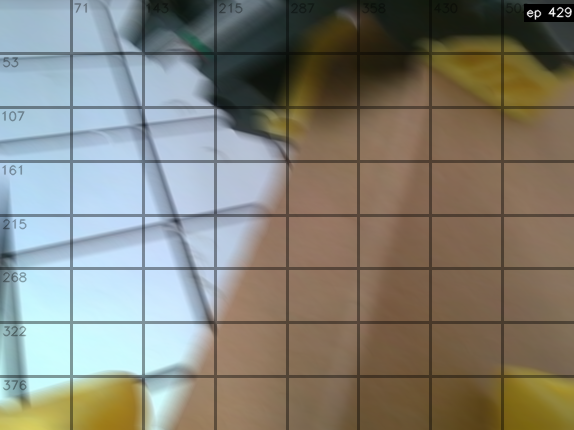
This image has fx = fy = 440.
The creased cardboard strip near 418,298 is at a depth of 0.085 meters.
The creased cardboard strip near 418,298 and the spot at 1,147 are 0.333 meters apart.
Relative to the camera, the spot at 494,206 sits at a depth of 0.109 meters.
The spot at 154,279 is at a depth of 0.274 meters.
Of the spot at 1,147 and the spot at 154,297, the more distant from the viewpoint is the spot at 1,147.
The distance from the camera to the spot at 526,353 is 0.106 meters.
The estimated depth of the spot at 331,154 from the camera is 0.105 meters.
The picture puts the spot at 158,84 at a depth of 0.394 meters.
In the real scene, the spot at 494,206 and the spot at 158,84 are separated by 0.348 meters, point to point.
